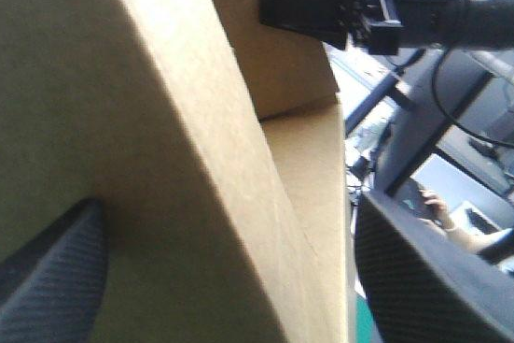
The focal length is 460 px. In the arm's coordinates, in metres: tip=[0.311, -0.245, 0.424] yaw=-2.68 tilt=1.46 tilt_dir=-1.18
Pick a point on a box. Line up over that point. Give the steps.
Box: at (87, 74)
Going straight down, the gripper lands at: (220, 241)
Offset right in the picture: about -0.051 m
Offset up in the picture: about 0.004 m
Picture right, in the arm's axes = (cos(yaw), sin(yaw)) = (cos(-2.68), sin(-2.68)) = (-0.895, -0.445)
Picture up, in the arm's axes = (-sin(yaw), cos(yaw)) = (0.445, -0.895)
Move = offset right * picture right + offset up * picture up = -0.051 * (-0.895, -0.445) + 0.004 * (0.445, -0.895) = (0.047, 0.019) m
Target = tip + move = (0.311, -0.245) + (0.047, 0.019) = (0.358, -0.226) m
Distance to move = sqrt(0.047^2 + 0.019^2) = 0.051 m
Lined up already (within 0.02 m)? 0.051 >= 0.02, so no
